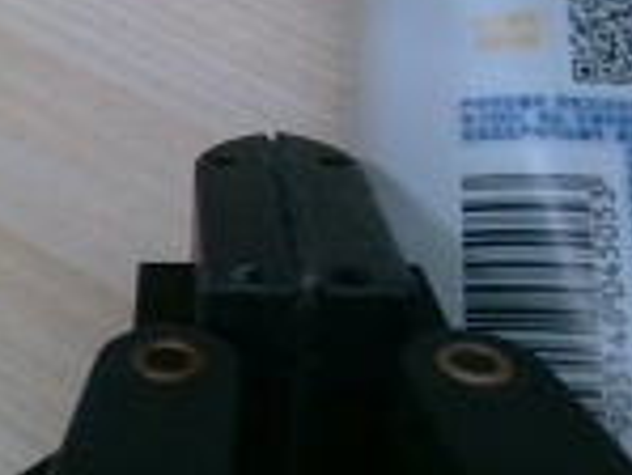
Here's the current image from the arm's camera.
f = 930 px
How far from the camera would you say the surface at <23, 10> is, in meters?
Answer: Approximately 0.143 m.
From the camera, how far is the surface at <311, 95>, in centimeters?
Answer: 13.9 cm or so.
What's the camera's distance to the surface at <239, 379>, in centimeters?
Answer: 7.0 cm from the camera.
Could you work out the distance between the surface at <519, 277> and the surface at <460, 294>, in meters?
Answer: Estimated: 0.013 m.
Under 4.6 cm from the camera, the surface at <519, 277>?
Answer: no
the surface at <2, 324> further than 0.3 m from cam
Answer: no
